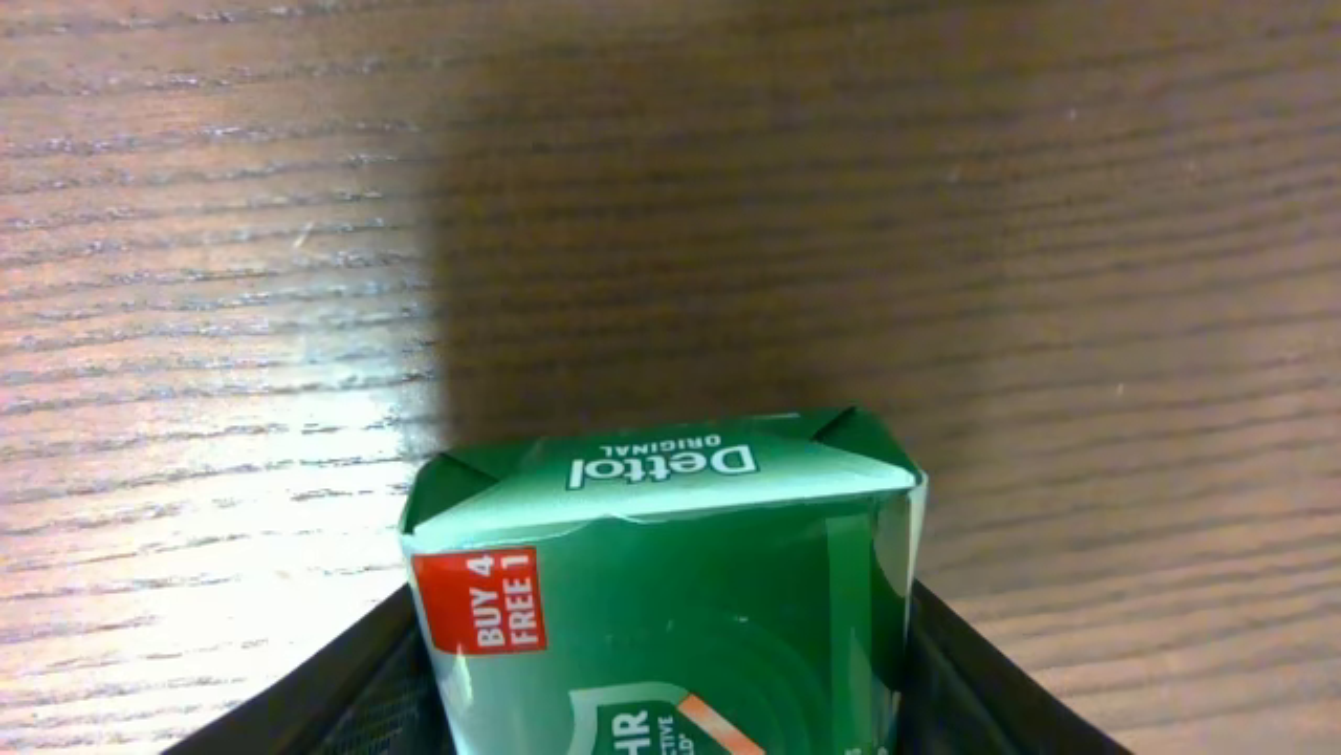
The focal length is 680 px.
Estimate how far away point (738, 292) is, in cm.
8.7
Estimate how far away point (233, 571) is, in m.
0.093
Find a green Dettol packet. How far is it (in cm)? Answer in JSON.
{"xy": [663, 569], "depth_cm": 6.7}
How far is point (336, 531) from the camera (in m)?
0.093
